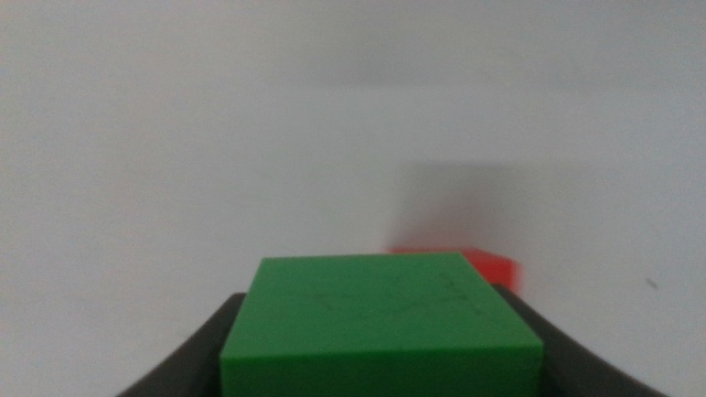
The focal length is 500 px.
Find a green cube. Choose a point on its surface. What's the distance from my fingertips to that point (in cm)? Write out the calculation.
Where the fingertips would meet: pixel (374, 320), depth ≈ 11.9 cm
Green cube: pixel (371, 325), depth ≈ 8.7 cm
Forward = object depth - fingertip depth = 8.7 - 11.9 = -3.2 cm
Right of the fingertips ≈ -0.2 cm
Down from the fingertips ≈ -0.7 cm
Straight-line distance = √(forward² + right² + down²) = √((-3.2)² + (-0.2)² + (-0.7)²) = 3.3 cm
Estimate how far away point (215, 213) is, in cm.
24.9
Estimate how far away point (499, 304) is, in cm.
10.2
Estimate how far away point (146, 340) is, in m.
0.248
